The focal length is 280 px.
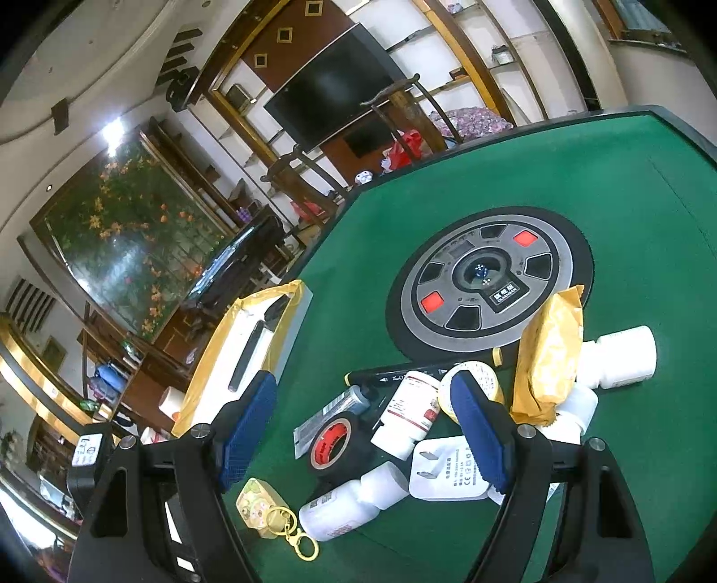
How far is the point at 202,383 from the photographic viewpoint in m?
0.39

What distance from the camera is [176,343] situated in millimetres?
2273

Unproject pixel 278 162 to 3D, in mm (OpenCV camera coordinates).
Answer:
(-339, -593, 1024)

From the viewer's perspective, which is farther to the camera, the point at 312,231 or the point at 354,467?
the point at 312,231

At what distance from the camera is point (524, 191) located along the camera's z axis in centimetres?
28.0

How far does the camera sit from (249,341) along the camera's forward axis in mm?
415

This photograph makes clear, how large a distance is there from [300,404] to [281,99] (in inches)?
96.22

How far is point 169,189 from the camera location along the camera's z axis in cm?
231.5

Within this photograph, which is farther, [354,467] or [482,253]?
[482,253]

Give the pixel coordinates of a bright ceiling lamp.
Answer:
[113, 129]

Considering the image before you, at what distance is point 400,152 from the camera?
5.564ft

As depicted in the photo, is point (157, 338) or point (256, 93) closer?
point (256, 93)

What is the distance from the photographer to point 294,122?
6.412 feet

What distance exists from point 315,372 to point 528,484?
267 mm

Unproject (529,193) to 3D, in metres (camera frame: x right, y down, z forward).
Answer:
(0.207, -0.134, 0.271)

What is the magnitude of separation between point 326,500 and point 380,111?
1.42 m

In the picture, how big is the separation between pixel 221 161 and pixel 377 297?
3.20m

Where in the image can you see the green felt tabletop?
[628, 188]

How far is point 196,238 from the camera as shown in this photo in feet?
8.41
